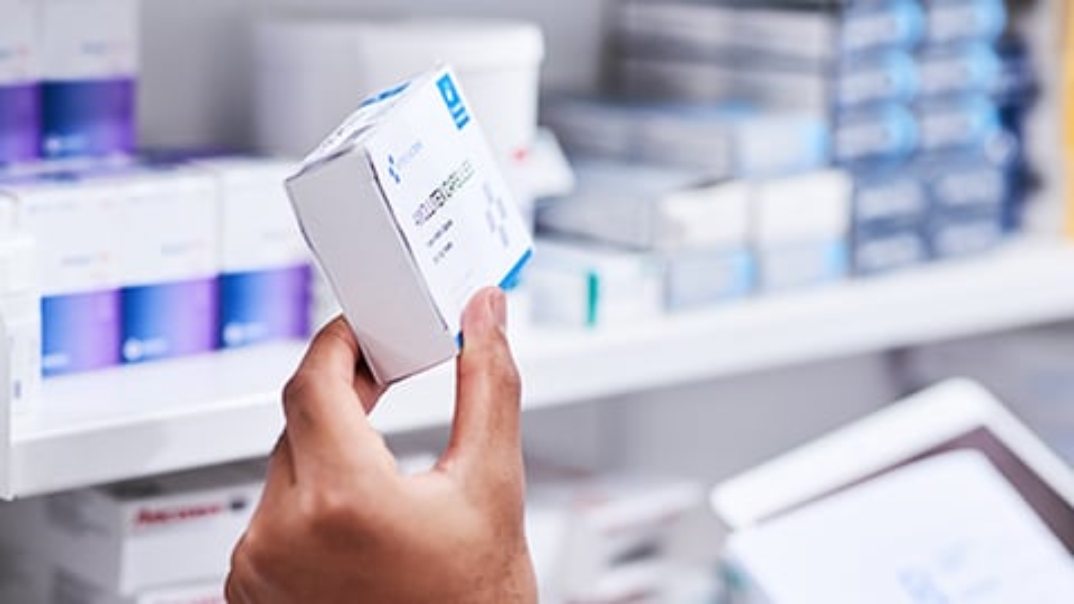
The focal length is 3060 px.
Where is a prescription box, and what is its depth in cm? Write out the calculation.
Pixel: (410, 222)
Edge pixels: (408, 83), (410, 374)
Size in the image = √((410 − 408)² + (374 − 83)²) = 291 px
Actual size ≈ 11.0 cm
Distance from the camera = focal length × actual size ÷ size in the image = 3060 × 11.0 ÷ 291 = 115.7 cm
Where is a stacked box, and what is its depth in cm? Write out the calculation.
Pixel: (656, 231)
Edge pixels: (538, 213), (750, 249)
Size in the image = √((750 − 538)² + (249 − 213)²) = 215 px
Actual size ≈ 11.0 cm
Distance from the camera = focal length × actual size ÷ size in the image = 3060 × 11.0 ÷ 215 = 156.6 cm
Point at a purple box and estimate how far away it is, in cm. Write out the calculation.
Pixel: (168, 321)
Edge pixels: (124, 334), (215, 305)
Size in the image = √((215 − 124)² + (334 − 305)²) = 96 px
Actual size ≈ 4.4 cm
Distance from the camera = focal length × actual size ÷ size in the image = 3060 × 4.4 ÷ 96 = 140.3 cm
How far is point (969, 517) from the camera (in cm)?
151.3
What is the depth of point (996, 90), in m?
1.744
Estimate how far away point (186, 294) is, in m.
1.385
